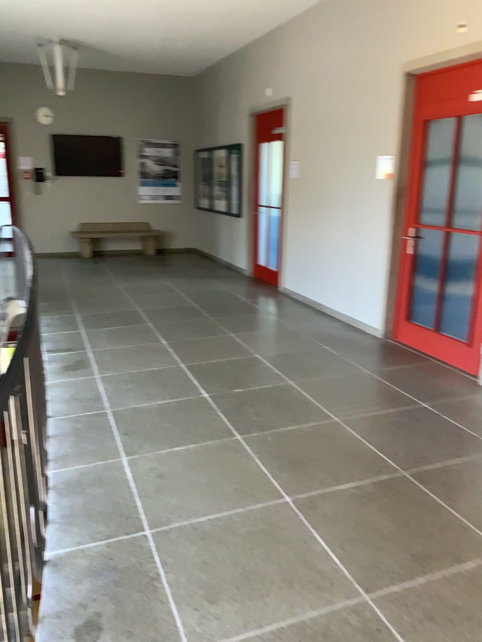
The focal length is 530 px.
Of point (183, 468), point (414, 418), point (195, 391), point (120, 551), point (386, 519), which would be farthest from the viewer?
point (195, 391)

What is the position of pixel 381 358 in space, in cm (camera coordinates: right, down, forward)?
(122, 38, 459)

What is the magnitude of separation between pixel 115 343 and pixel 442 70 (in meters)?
3.57

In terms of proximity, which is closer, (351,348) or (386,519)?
(386,519)

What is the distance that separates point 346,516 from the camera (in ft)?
8.11

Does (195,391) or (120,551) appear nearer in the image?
(120,551)

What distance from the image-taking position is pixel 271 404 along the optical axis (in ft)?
12.1

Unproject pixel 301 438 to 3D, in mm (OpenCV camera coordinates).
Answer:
(368, 751, 3211)

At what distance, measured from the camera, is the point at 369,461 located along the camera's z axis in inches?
117

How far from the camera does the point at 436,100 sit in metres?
4.32

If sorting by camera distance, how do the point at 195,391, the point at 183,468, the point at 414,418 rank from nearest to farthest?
the point at 183,468 < the point at 414,418 < the point at 195,391

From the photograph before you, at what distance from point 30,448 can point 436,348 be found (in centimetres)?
351

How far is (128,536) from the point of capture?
2.32 m

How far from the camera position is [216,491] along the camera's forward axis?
8.73ft

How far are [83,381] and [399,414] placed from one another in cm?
230

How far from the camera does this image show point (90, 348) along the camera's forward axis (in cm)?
474

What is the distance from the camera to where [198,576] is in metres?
2.09

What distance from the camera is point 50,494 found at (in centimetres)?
261

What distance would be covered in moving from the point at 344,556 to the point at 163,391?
200 centimetres

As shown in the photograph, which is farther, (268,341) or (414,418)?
(268,341)

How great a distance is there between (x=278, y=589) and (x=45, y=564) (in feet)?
3.07

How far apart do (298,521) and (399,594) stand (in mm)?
547

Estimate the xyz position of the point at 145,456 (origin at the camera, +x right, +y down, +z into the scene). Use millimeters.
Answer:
(-526, 795, 2979)
